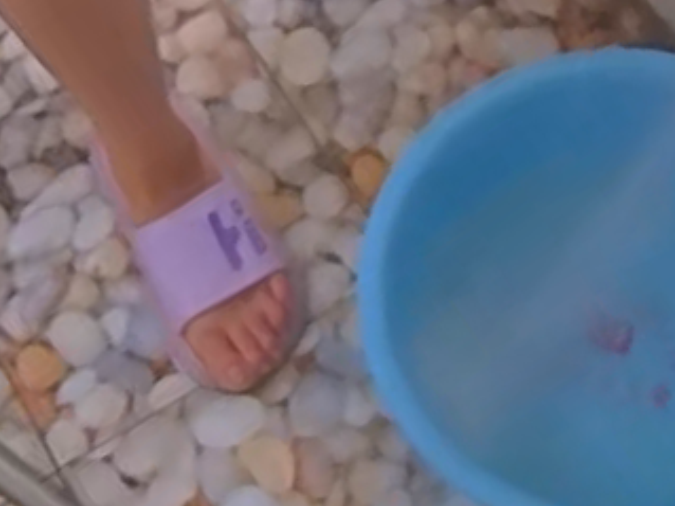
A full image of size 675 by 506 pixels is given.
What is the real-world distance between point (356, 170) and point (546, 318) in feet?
0.729

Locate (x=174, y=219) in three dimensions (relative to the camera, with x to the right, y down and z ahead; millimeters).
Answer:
(-122, -25, 932)

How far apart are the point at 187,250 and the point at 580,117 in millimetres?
314

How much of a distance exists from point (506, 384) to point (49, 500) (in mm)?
424

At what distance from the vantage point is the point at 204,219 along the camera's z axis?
932mm

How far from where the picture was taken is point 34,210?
103.7 centimetres

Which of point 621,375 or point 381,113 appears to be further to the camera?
point 381,113

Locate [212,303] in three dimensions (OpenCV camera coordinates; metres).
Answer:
(-0.094, 0.039, 0.934)

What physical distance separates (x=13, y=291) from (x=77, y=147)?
0.140 m

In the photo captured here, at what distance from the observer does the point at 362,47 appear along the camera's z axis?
42.31 inches

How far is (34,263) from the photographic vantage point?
3.318ft

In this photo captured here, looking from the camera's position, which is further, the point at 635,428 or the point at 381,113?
the point at 381,113

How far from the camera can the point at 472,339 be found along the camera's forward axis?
91.9 centimetres

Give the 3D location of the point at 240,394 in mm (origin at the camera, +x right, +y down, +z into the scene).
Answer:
(-74, 109, 937)

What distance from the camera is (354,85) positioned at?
1057 millimetres

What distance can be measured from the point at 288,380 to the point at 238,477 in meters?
0.084

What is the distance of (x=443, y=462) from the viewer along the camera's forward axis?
2.494ft

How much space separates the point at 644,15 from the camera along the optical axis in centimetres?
104.3

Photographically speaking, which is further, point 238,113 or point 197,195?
point 238,113

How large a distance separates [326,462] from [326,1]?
0.429 meters

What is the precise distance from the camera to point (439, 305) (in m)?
0.925
